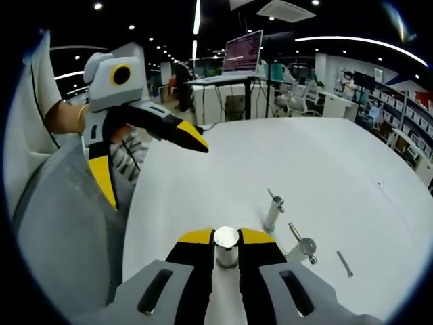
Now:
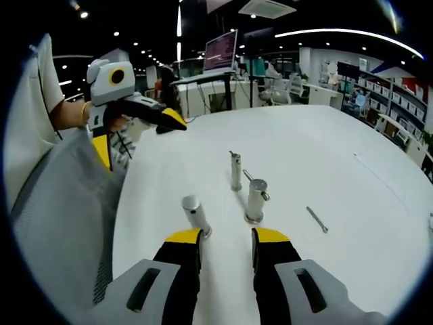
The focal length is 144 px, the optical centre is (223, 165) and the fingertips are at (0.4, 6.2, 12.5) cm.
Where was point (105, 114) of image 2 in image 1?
[104, 124]
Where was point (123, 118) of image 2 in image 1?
[128, 126]
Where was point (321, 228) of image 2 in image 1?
[347, 273]
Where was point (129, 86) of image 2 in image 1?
[136, 88]
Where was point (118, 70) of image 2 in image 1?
[123, 67]
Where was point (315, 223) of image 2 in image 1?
[342, 268]
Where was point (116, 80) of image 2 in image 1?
[120, 81]
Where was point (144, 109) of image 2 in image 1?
[154, 119]
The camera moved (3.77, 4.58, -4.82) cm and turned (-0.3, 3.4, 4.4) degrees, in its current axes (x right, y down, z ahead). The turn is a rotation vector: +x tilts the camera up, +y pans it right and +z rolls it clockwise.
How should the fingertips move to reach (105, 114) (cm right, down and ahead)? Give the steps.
Match in image 1: (104, 124)
Lens distortion: too large to triangulate
Estimated depth ≈ 16.3 cm
Right of the camera ≈ -19.2 cm
Down from the camera ≈ -8.3 cm
Offset = (right, down, depth) − fingertips = (-19.2, -8.3, 16.3) − (0.4, 6.2, 12.5) = (-19.6, -14.5, 3.8) cm
If I closed now, would that point be between the fingertips? no
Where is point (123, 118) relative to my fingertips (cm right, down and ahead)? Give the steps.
Match in image 1: (128, 126)
Lens distortion: too large to triangulate
Estimated depth ≈ 20.3 cm
Right of the camera ≈ -18.0 cm
Down from the camera ≈ -8.6 cm
Offset = (right, down, depth) − fingertips = (-18.0, -8.6, 20.3) − (0.4, 6.2, 12.5) = (-18.4, -14.8, 7.8) cm
If I closed now, would that point be between the fingertips? no
